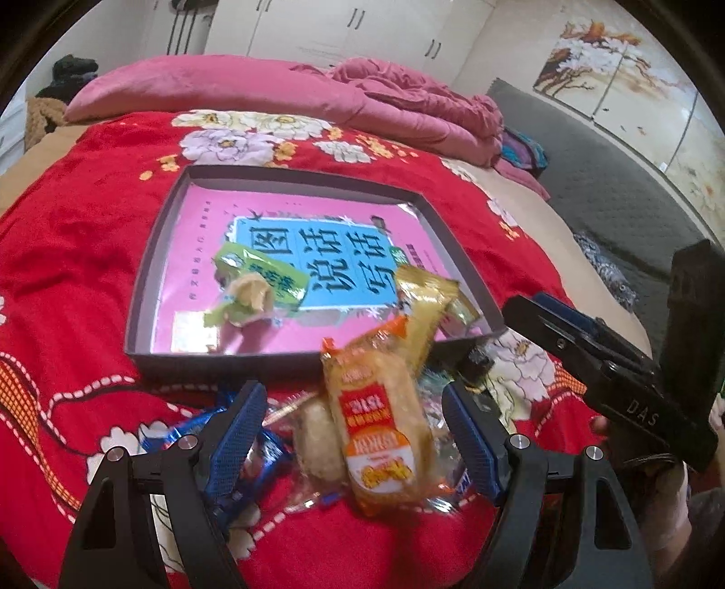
Question: Please tell me the depth of the orange cake packet at (x=385, y=422) as seen from the camera. Reply in plain English. Not visible? Then just say can't see it.
Answer: The orange cake packet at (x=385, y=422) sits about 12.6 cm away.

